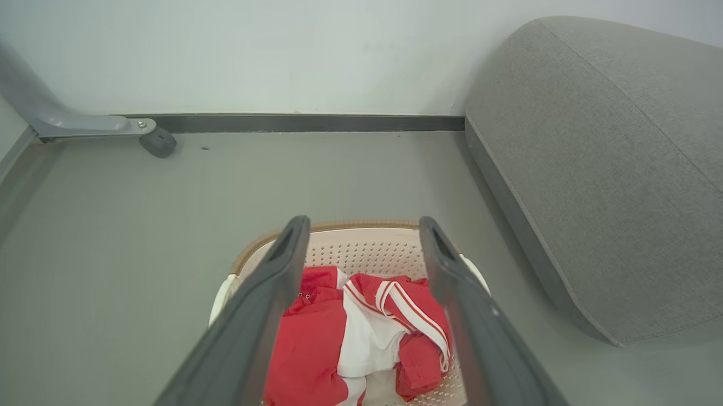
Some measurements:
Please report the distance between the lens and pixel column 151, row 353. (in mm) 369 mm
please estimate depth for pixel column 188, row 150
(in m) 0.578 m
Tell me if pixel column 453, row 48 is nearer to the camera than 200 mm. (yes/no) No
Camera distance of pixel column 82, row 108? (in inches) 20.4 in
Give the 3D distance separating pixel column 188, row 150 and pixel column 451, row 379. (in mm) 639 mm
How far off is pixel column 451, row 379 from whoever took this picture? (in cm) 32.7 cm
